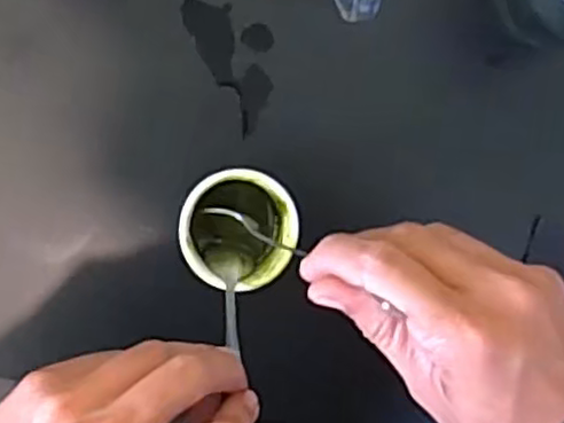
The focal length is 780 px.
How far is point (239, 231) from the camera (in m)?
0.428
